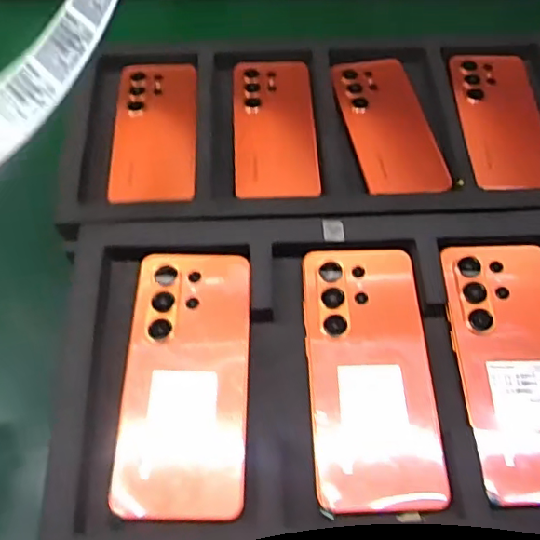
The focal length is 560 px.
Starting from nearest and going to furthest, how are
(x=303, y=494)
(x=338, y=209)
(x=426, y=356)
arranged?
(x=303, y=494) < (x=426, y=356) < (x=338, y=209)

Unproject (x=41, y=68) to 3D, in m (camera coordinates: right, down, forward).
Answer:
(-0.132, -0.117, 0.324)

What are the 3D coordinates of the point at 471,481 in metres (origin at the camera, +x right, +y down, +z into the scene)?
(0.119, 0.125, 0.329)

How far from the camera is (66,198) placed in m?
0.469

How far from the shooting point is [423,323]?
379 millimetres

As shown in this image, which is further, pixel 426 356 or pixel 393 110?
pixel 393 110

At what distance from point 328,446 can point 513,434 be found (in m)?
0.114

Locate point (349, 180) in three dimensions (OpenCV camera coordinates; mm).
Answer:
(72, -82, 508)

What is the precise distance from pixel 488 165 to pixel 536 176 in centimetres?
4.4

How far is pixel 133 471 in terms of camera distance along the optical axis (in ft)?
1.088

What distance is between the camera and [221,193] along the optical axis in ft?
1.643

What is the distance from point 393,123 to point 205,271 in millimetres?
262

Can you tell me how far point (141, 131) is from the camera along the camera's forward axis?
20.98 inches

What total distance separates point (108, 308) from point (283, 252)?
129mm

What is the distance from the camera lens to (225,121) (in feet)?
1.772

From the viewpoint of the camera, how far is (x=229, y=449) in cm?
34.0

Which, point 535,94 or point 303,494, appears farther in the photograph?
point 535,94

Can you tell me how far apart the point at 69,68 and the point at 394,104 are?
339 millimetres

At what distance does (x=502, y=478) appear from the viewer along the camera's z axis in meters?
0.333

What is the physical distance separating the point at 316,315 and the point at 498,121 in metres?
0.300

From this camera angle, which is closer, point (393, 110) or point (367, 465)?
point (367, 465)

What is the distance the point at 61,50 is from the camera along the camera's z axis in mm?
319

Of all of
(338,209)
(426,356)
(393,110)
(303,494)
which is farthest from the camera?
(393,110)
